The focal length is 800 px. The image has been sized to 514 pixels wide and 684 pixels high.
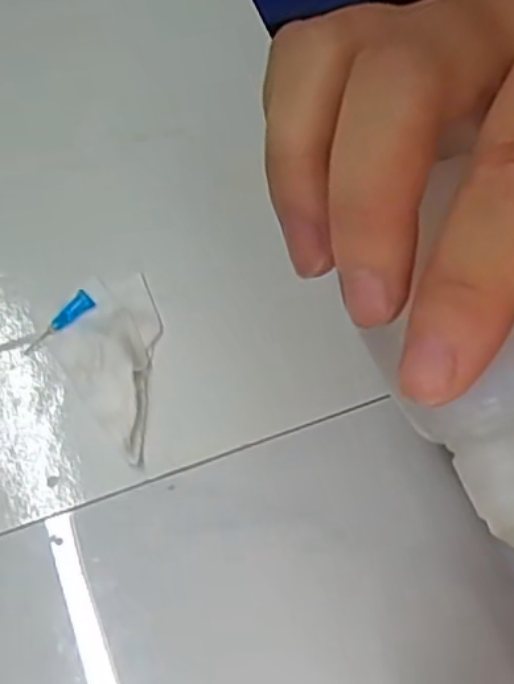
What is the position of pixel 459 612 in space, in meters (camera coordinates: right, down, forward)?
(0.062, 0.084, 0.251)

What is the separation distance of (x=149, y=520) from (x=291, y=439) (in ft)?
0.18

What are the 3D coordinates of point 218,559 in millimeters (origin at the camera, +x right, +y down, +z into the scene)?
(-13, 71, 259)

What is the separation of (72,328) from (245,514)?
89 millimetres

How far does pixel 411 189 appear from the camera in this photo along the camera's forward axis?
0.13 m

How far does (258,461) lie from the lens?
27.0 centimetres

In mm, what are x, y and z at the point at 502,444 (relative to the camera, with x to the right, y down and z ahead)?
(41, 17, 136)

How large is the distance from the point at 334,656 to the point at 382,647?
15 millimetres

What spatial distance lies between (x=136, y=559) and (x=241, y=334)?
0.14 metres

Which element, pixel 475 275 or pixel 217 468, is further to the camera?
pixel 217 468

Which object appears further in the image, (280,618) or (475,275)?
(280,618)

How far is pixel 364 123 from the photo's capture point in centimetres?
13.1

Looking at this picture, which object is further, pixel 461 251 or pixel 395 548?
pixel 395 548

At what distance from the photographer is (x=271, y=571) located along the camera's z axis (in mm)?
259

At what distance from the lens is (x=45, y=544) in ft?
0.85

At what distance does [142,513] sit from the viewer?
0.26 m

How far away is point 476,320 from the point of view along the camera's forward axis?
130mm

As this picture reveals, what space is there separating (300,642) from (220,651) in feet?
0.08

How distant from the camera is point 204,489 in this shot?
0.27 m

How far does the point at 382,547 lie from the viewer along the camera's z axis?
259 millimetres

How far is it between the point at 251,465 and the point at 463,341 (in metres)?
0.15
